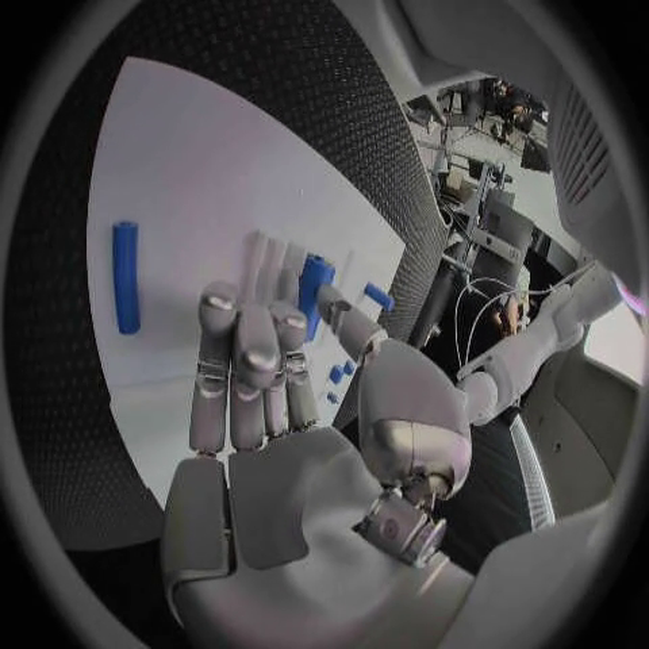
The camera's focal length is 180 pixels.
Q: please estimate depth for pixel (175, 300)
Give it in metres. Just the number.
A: 0.099
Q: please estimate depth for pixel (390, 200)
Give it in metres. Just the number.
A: 0.226
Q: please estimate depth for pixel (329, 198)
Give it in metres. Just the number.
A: 0.154
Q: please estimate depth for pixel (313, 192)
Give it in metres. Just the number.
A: 0.140
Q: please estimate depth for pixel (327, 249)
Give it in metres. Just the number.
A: 0.180
